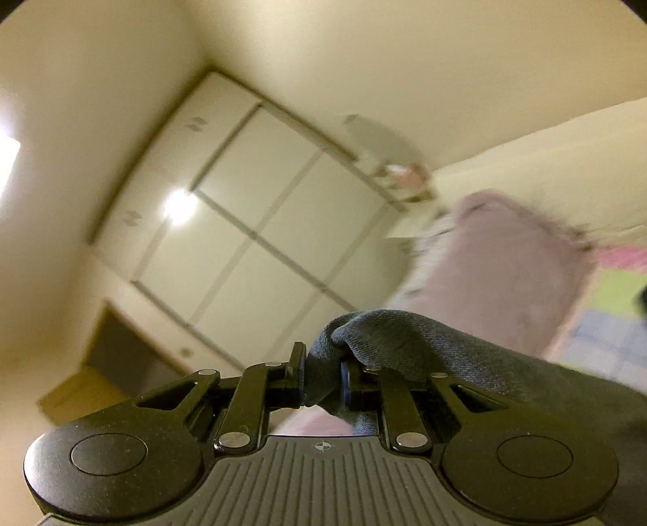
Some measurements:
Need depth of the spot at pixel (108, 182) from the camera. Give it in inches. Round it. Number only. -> 77
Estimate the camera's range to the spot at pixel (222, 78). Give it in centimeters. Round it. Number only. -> 202
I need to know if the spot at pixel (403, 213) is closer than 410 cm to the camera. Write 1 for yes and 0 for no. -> 1
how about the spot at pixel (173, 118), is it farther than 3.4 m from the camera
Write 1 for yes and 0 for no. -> 0
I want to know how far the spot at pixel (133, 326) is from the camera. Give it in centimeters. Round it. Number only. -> 241
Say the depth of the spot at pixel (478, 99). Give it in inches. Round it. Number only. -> 29
